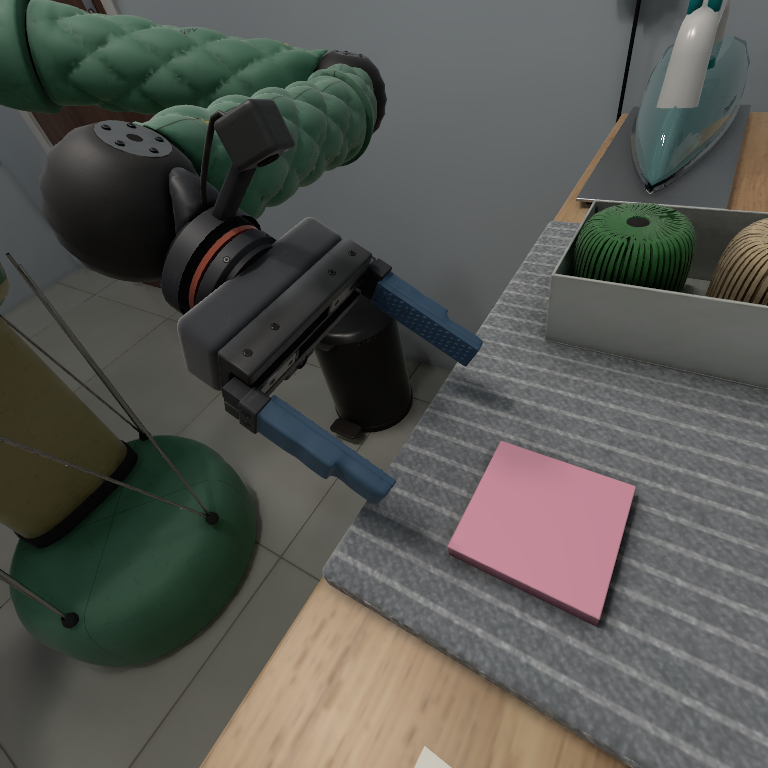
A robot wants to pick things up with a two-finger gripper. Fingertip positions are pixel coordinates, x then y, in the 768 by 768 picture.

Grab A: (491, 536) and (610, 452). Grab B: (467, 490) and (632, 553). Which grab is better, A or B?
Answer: B

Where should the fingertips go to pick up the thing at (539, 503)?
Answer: [[465, 492], [632, 560]]

